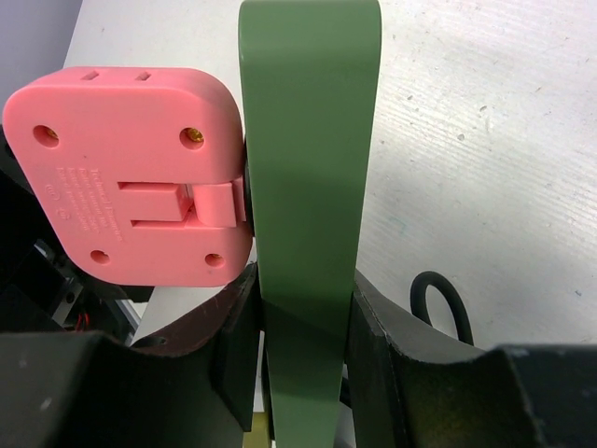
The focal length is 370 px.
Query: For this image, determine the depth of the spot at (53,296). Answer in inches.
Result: 7.1 in.
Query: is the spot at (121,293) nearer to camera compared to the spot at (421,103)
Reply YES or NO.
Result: YES.
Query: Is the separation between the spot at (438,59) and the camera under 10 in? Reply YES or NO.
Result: YES.
